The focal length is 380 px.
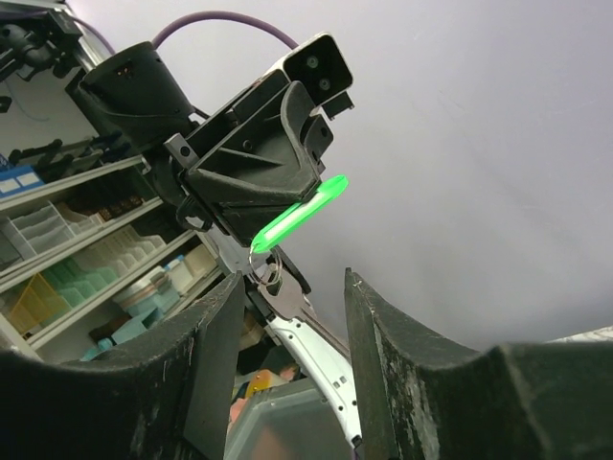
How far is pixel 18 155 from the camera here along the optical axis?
2031mm

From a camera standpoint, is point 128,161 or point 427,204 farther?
point 128,161

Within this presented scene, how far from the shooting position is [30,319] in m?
1.740

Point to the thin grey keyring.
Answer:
(266, 267)

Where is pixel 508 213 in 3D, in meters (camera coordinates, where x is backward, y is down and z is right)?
(-0.569, -0.029, 0.303)

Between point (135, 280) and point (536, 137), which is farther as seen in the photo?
point (135, 280)

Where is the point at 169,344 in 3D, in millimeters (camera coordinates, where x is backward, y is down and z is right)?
(-81, 24, -30)

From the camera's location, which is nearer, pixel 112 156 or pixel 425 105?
pixel 425 105

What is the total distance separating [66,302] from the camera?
1841 mm

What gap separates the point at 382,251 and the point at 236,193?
0.509 meters

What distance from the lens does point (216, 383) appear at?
0.348 feet

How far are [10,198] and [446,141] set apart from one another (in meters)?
2.029

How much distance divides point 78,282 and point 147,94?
6.824ft

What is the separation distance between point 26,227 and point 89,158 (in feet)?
2.281

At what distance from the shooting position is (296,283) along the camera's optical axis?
53.2 cm

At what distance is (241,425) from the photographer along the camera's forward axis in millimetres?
916

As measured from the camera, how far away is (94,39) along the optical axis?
0.670 meters

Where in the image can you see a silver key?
(289, 298)

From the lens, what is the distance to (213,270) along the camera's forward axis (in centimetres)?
272.6
